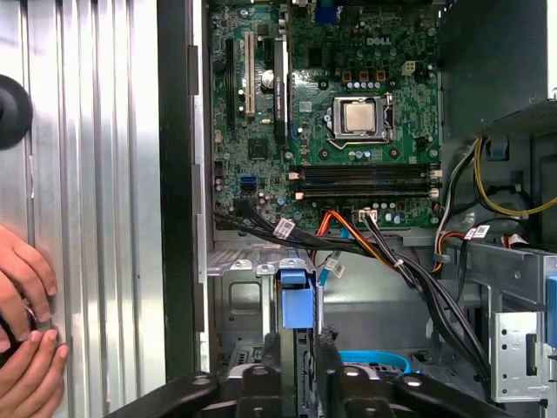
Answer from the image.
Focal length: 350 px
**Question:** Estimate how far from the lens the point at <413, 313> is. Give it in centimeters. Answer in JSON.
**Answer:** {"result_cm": 39.3}

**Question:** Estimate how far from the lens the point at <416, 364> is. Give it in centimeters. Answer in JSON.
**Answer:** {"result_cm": 36.6}

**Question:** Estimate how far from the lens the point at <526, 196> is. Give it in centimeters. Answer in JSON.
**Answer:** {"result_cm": 37.9}

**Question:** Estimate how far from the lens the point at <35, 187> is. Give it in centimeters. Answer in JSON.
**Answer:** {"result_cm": 39.0}

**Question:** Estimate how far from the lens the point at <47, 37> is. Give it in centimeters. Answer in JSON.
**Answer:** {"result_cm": 38.9}

